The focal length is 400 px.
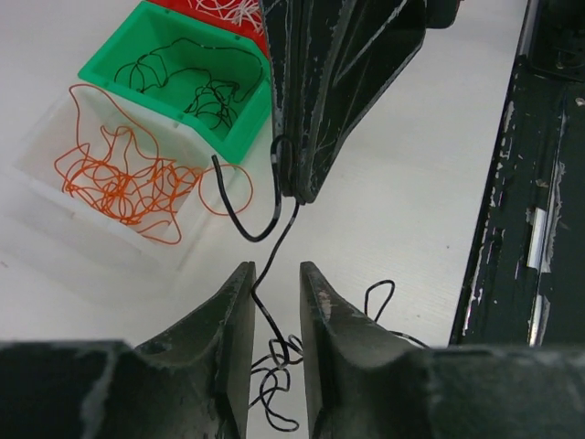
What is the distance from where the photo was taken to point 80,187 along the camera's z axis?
1.395 ft

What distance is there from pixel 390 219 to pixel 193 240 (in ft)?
0.688

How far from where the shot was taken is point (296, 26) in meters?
0.110

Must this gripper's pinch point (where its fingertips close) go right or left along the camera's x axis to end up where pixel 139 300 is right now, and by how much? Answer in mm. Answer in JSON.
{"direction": "left", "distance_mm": 146}

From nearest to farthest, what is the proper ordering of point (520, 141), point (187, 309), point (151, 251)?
point (151, 251), point (187, 309), point (520, 141)

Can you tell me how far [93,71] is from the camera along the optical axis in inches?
15.78

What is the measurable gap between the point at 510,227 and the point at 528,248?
27 mm

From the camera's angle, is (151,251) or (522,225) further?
(522,225)

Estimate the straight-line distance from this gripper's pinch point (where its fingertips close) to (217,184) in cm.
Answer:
27.9

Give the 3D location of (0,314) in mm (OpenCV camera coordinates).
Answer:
(-290, 94, 379)

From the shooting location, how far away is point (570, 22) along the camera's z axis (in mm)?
501

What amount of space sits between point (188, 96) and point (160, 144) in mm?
102

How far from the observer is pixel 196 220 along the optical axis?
0.395m

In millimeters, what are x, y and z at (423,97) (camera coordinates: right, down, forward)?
(159, -149, 484)

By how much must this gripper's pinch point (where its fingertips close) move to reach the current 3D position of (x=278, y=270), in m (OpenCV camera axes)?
(-0.009, 0.032, 0.252)

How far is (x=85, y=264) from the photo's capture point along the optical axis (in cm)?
39.9

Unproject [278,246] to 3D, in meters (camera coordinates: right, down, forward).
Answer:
(-0.015, 0.028, 0.410)

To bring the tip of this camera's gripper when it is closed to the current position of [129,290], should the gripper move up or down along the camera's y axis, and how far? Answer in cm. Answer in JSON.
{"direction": "down", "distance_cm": 5.2}

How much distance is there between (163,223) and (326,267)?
17.7 centimetres

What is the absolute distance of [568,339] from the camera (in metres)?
0.376

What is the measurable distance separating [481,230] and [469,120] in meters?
0.139

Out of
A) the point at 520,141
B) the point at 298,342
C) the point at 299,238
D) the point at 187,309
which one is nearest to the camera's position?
the point at 298,342

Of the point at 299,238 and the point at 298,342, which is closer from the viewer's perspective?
the point at 298,342

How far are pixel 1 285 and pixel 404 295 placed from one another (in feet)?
1.335

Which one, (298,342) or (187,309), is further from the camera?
(187,309)

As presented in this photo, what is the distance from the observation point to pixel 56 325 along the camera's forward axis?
14.82 inches

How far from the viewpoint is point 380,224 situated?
0.421 metres
